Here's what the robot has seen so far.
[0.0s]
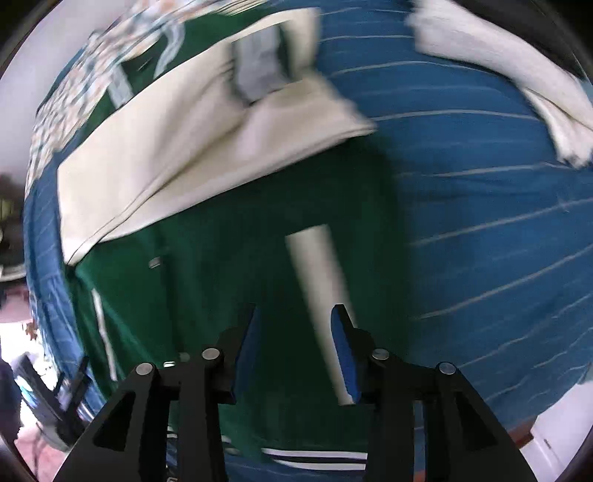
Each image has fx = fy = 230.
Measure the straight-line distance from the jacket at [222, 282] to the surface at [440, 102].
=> distance from the jacket at [222, 282] to the surface at [440, 102] is roughly 9.5 in
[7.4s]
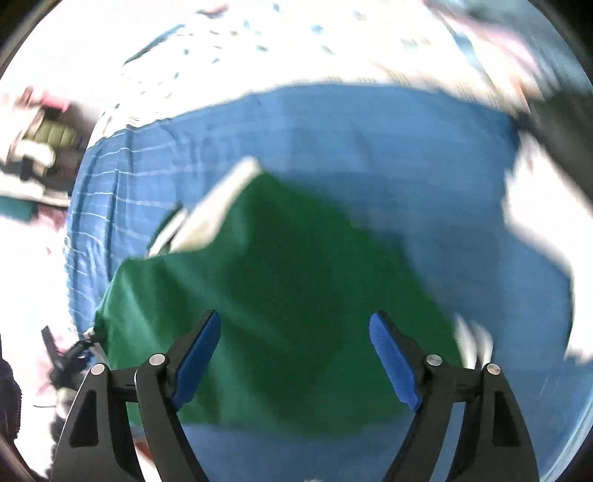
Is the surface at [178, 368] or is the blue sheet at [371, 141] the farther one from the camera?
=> In terms of distance to the camera, between the surface at [178, 368] and the blue sheet at [371, 141] the larger belongs to the blue sheet at [371, 141].
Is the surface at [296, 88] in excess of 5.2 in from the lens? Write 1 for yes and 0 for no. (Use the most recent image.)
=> 1
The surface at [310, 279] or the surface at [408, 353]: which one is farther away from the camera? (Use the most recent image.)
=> For the surface at [310, 279] versus the surface at [408, 353], the deeper object is the surface at [310, 279].
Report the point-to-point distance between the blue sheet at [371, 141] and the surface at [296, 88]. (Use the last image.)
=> The straight-line distance between the blue sheet at [371, 141] and the surface at [296, 88] is 4.9 in.
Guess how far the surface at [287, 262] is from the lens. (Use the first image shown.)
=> The picture puts the surface at [287, 262] at a depth of 6.6 in.
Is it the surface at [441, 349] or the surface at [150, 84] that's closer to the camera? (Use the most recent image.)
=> Between the surface at [441, 349] and the surface at [150, 84], the lens is nearest to the surface at [441, 349].
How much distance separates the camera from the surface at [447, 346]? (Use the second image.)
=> The surface at [447, 346] is at a depth of 5.9 in.
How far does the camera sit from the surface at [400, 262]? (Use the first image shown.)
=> From where the picture was taken, the surface at [400, 262] is about 5.9 in away.
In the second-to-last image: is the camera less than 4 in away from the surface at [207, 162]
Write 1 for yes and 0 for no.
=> 0
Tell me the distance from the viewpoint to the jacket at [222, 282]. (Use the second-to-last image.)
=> The estimated depth of the jacket at [222, 282] from the camera is 6.9 in.
